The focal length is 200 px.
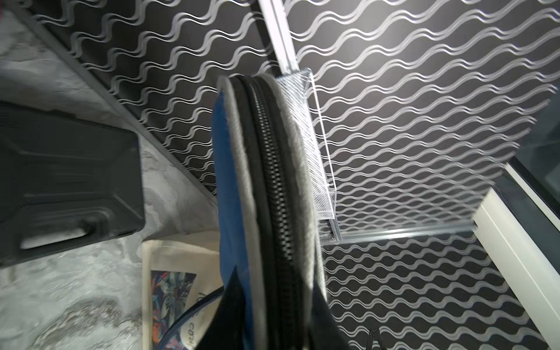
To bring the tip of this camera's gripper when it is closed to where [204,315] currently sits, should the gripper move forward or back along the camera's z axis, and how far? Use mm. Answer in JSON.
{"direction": "forward", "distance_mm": 223}

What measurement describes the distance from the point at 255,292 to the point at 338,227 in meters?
0.917

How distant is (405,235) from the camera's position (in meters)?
0.911

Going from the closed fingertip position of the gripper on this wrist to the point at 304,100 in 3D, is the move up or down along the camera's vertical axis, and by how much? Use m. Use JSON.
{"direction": "up", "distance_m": 0.176}

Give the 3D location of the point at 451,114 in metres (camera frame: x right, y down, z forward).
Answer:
(0.416, -0.118, 0.464)

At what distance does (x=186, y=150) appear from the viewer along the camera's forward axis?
1.853ft

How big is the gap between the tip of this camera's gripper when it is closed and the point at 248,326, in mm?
37

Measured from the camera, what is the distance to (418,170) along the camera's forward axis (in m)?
0.630

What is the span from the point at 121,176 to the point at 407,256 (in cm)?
106.3

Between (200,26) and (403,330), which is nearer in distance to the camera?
(200,26)

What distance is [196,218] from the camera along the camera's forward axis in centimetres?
60.6

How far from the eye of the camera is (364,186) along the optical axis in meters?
0.695

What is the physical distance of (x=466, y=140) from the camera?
53.5cm

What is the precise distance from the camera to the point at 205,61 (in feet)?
1.327

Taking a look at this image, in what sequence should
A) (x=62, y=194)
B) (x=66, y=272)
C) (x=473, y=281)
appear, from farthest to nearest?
(x=473, y=281) > (x=66, y=272) > (x=62, y=194)

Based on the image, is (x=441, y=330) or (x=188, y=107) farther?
(x=441, y=330)

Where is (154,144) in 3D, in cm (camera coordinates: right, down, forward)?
(-31.8, -5.6, 51.2)

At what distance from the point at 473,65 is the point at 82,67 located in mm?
770

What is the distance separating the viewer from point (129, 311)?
384mm

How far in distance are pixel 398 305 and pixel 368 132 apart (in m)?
0.692

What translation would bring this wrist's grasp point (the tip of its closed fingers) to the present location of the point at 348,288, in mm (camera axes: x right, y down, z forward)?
(313, 445, 757)

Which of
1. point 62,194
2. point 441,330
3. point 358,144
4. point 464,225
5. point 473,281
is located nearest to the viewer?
point 62,194

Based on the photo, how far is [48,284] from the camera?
0.287m

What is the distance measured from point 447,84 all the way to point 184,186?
691mm

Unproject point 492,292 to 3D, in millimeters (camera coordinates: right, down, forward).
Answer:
(783, 425, 705)

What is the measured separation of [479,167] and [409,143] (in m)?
0.299

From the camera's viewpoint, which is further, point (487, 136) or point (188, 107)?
point (487, 136)
